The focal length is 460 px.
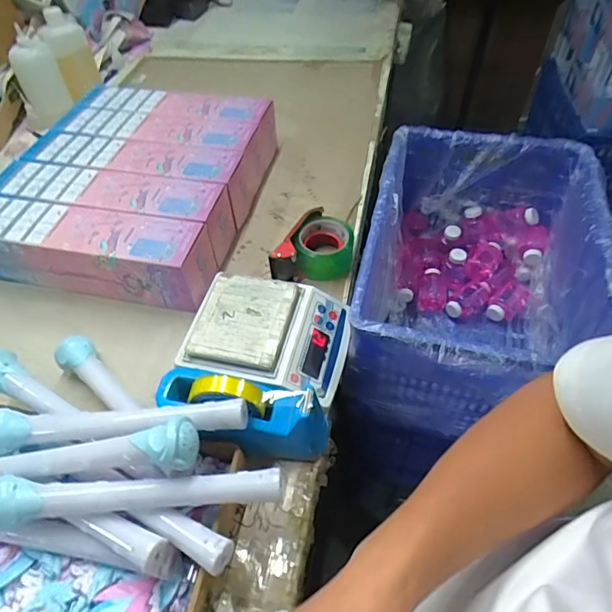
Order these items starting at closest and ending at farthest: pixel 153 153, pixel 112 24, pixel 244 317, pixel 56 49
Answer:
pixel 244 317, pixel 153 153, pixel 56 49, pixel 112 24

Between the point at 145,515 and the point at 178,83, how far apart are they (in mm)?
1288

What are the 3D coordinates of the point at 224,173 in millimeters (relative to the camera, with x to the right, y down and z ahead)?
(-138, -225, 786)

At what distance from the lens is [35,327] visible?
0.762 m

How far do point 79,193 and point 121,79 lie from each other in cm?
69.1

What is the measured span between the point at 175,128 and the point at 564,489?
0.854 m

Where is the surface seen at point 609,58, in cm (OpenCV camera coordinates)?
(101.9, -83.0, 155.3)

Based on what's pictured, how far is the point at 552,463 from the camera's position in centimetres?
31.6

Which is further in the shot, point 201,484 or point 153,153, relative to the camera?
point 153,153

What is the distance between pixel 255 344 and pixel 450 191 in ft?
1.872

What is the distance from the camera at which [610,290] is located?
2.049ft

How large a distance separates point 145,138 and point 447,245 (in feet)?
2.151

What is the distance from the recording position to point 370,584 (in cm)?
26.2

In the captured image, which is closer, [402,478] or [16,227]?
[16,227]

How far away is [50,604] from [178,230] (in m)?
0.485

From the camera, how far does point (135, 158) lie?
82.5 centimetres

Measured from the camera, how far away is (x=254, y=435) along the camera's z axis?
0.548 metres

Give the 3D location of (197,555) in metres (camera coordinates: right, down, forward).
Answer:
(-0.108, 0.249, 0.462)

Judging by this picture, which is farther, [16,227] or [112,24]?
[112,24]

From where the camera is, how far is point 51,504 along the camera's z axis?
1.568ft

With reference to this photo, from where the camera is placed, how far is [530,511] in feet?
1.022

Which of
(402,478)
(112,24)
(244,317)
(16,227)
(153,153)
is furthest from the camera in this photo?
(112,24)

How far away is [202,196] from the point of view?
75.2 cm
